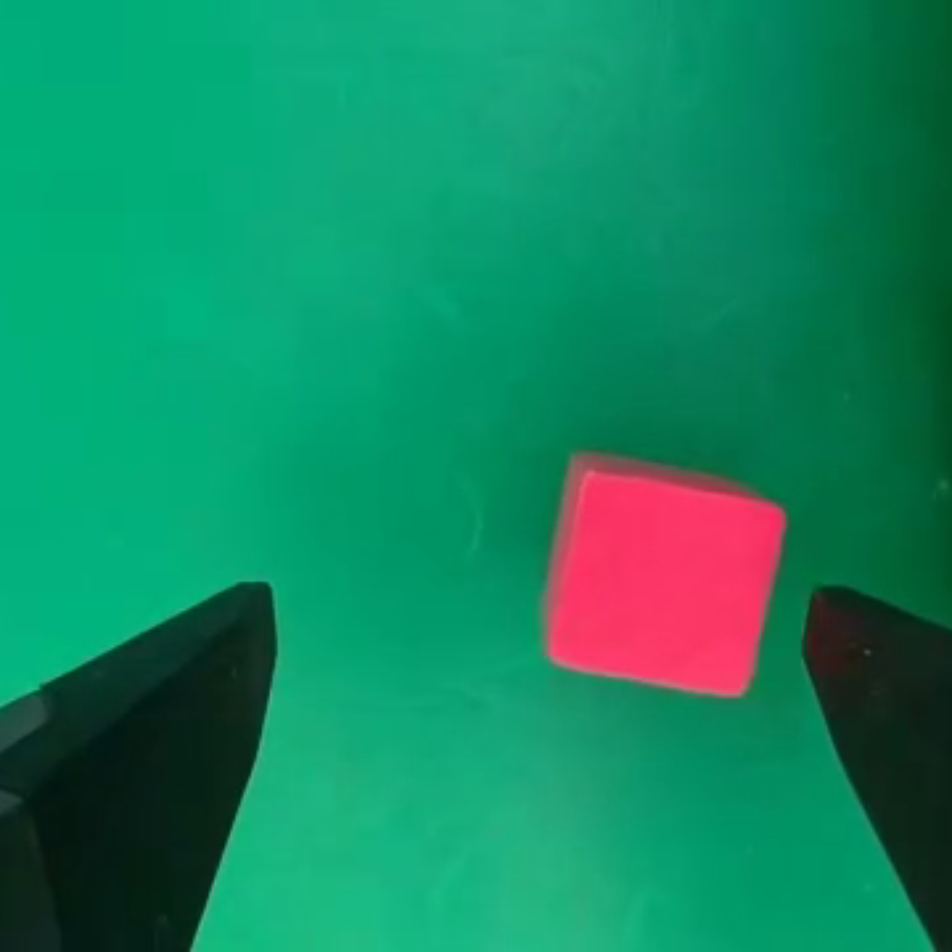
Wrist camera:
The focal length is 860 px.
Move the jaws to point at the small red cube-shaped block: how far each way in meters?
0.017 m right / 0.003 m up
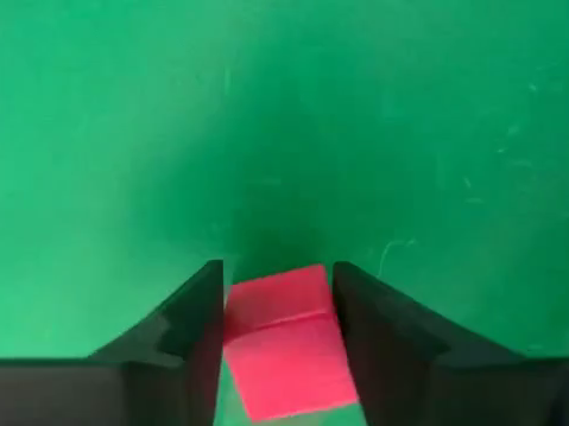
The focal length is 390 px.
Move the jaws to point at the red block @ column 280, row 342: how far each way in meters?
0.001 m left / 0.005 m down
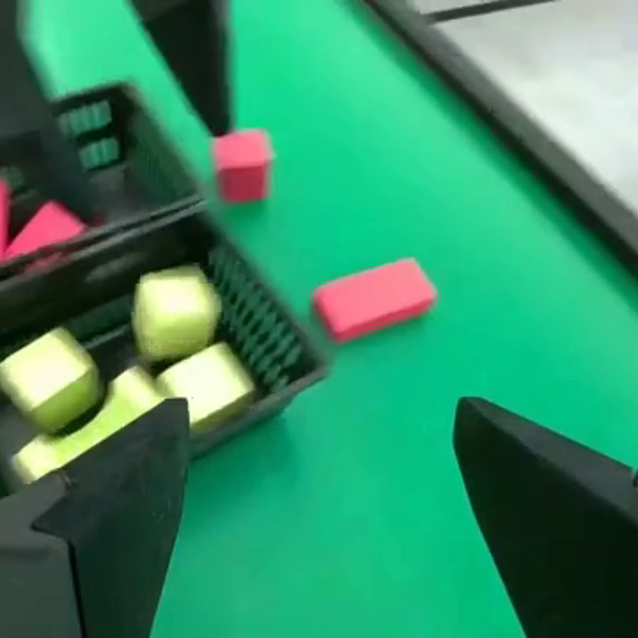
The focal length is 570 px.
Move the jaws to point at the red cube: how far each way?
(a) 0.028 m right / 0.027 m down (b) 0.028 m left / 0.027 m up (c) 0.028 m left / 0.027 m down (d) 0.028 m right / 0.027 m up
(b)
